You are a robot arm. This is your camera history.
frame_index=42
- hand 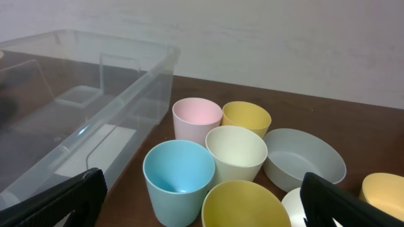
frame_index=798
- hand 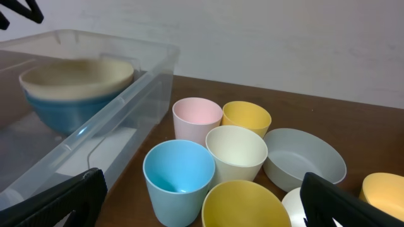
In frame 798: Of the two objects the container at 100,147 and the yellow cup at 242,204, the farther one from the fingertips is the container.
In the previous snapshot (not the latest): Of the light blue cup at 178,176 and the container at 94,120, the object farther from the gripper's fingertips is the light blue cup.
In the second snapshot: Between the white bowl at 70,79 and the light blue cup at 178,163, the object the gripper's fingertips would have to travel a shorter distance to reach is the light blue cup.
